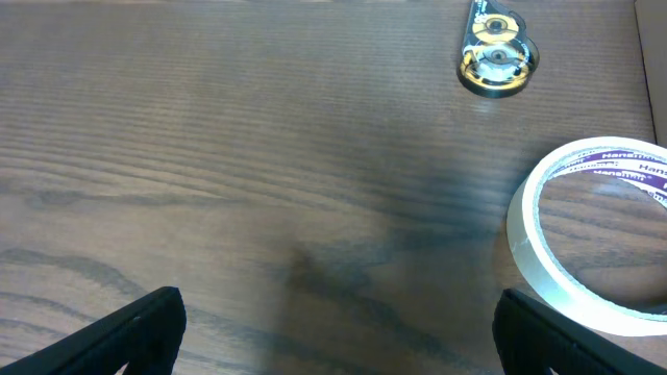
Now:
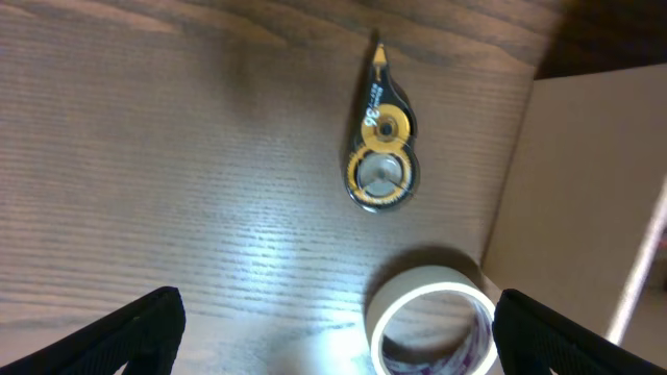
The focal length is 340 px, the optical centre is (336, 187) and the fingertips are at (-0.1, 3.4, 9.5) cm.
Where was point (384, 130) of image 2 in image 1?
[493, 26]
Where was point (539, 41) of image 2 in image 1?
out of view
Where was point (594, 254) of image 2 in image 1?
out of view
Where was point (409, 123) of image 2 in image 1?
[516, 21]
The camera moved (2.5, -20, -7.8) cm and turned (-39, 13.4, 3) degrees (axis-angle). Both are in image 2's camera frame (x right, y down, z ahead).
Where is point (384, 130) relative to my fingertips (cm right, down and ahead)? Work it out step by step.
In image 1: (493, 26)
Lens distortion: small
With the camera's turn undone = (493, 26) rotated by (39, -13.4, -3) degrees = (480, -463)
Parallax in y = -463 - 130 = -593 px
Pixels from centre = -463 - 187 = -650 px
Depth = (focal length * move down - pixels from centre * move ahead) / parallax = (340 * (-20) - (-650) * (-7.8)) / (-593) = (-6800 - 5070) / (-593) = -11870 / (-593) = 20.0 cm
Right of the camera = (x - centre x) * depth / focal length = (384 - 336) * 20.0 / 340 = 2.8 cm
Down from the camera = (y - centre y) * depth / focal length = (130 - 187) * 20.0 / 340 = -3.4 cm
Offset = (right, down, depth) - fingertips = (2.8, -3.4, 20.0) - (-0.1, 3.4, 9.5) = (2.9, -6.8, 10.5) cm
Between the fingers? no
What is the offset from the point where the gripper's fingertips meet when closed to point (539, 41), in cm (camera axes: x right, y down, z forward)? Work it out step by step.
In image 1: out of view, so can't triangulate
Depth ~ 20.8 cm
Right of the camera ~ 12.6 cm
Down from the camera ~ -9.1 cm
Offset = (right, down, depth) - fingertips = (12.6, -9.1, 20.8) - (-0.1, 3.4, 9.5) = (12.7, -12.5, 11.3) cm
Between the fingers? no
